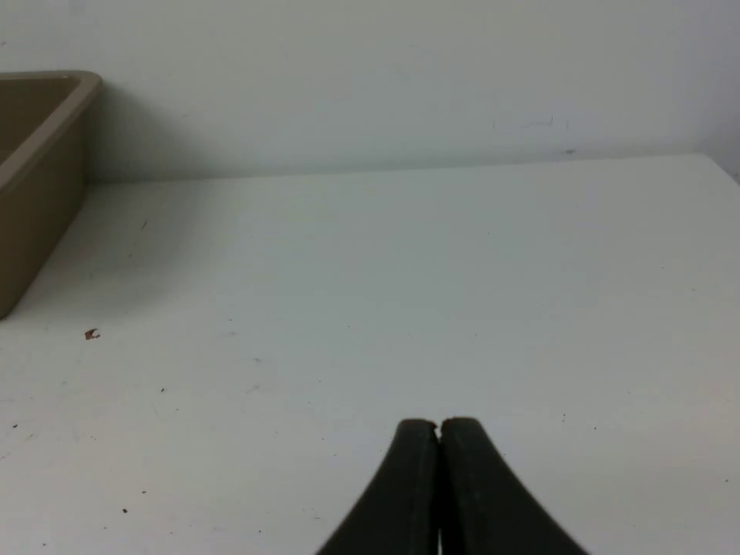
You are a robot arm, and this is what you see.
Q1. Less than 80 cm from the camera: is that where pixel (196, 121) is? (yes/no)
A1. yes

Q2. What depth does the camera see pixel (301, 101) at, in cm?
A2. That's 56.2 cm.

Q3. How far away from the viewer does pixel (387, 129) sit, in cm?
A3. 57.5 cm, roughly.

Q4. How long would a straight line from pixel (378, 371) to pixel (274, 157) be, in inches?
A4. It comes to 10.8 in.

